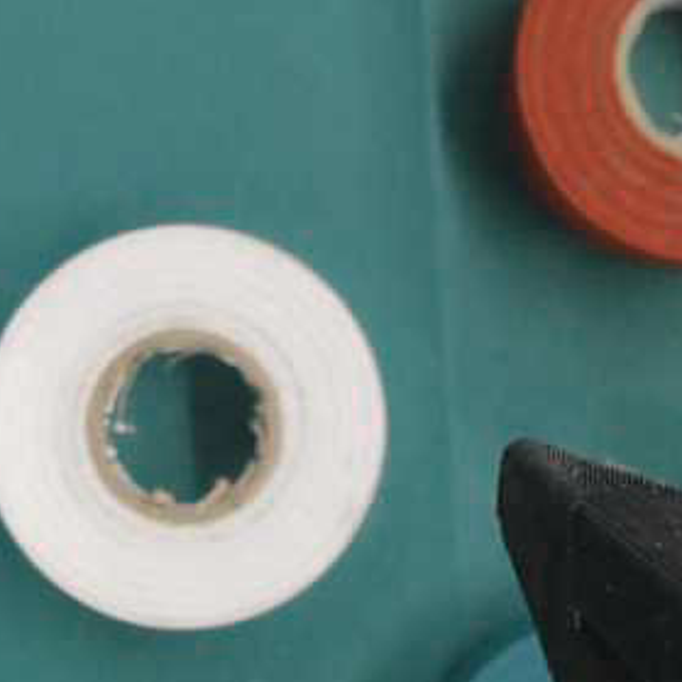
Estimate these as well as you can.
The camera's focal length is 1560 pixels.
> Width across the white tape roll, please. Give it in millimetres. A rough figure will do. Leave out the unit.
78
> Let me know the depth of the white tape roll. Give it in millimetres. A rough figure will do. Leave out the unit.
300
